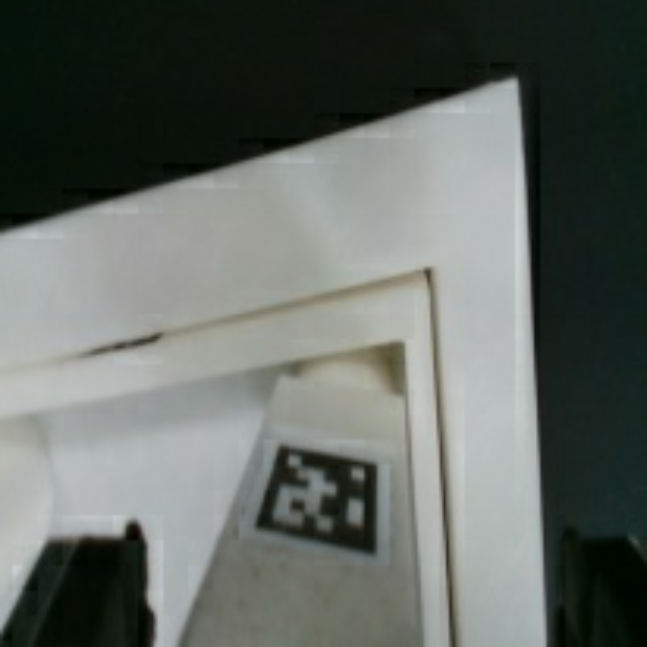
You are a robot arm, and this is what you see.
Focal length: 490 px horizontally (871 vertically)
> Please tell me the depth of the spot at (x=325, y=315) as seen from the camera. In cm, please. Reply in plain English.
In this image, the depth of the spot at (x=325, y=315) is roughly 12 centimeters.
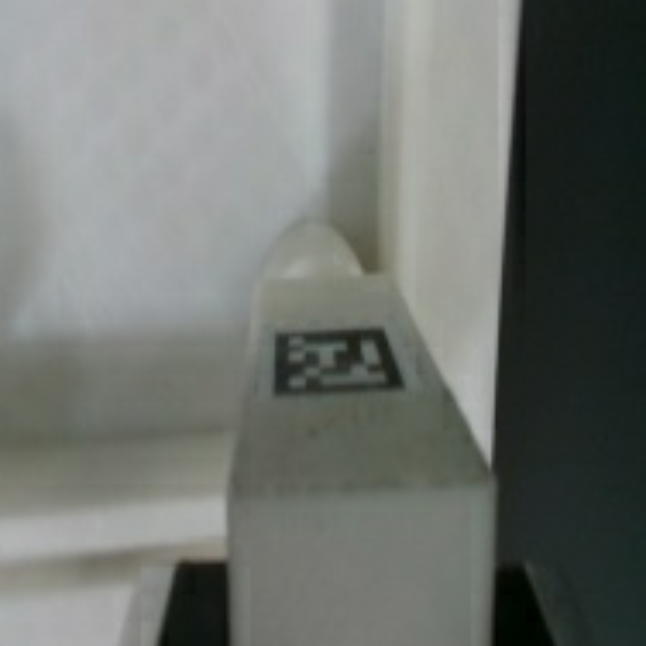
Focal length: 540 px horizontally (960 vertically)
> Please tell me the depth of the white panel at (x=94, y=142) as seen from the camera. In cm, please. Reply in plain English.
In this image, the depth of the white panel at (x=94, y=142) is roughly 15 centimeters.
